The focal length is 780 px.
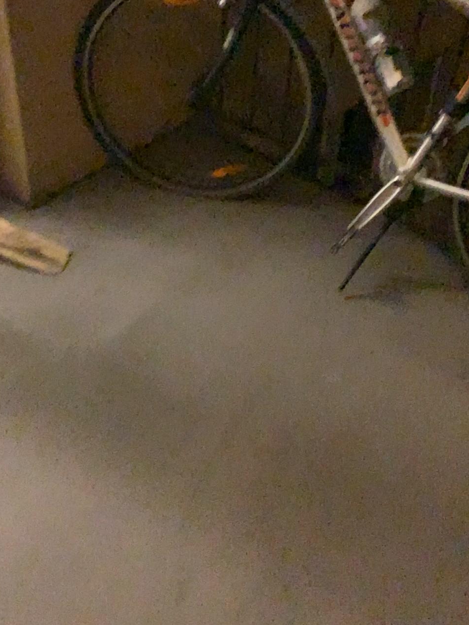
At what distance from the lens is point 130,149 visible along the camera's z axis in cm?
242

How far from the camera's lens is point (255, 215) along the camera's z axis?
2241 millimetres

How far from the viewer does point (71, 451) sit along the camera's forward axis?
1602 mm

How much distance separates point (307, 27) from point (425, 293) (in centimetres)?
77

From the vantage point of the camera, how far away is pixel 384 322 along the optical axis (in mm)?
1934

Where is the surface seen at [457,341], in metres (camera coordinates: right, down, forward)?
(0.54, 0.07, 1.90)

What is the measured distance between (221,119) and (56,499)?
5.03 feet

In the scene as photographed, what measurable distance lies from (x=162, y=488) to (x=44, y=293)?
0.65 metres

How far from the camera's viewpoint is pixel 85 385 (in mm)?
1731

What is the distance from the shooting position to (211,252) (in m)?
2.10

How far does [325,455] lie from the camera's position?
5.32 ft

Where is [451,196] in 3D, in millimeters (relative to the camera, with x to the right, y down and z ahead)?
(512, -273, 1840)

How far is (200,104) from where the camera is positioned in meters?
2.25

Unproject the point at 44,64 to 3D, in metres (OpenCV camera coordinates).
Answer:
(-0.50, -0.66, 2.05)

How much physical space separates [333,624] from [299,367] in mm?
595

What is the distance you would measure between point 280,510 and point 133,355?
51 centimetres

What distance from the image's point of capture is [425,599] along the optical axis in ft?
4.61

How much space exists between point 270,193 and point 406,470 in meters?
1.04
